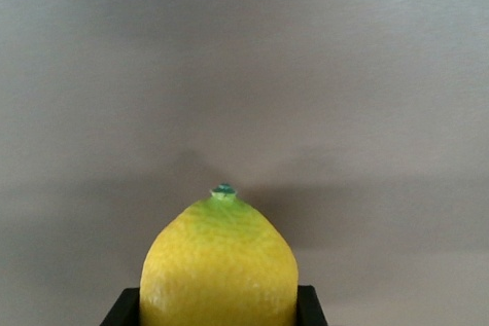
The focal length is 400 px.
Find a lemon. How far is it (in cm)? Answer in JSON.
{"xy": [218, 281], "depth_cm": 12.1}
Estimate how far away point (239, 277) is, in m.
0.122
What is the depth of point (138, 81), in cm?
16.9
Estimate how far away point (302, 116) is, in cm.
16.6
